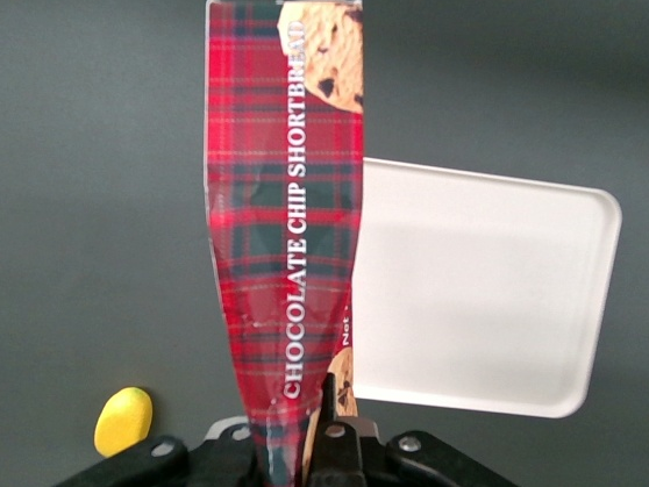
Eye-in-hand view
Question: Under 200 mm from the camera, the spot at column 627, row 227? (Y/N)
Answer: N

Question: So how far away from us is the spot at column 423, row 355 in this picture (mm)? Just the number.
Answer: 523

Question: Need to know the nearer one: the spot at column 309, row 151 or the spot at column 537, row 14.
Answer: spot at column 309, row 151

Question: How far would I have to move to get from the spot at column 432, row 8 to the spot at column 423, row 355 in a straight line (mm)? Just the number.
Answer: 384

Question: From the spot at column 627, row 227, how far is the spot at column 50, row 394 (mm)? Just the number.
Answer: 692

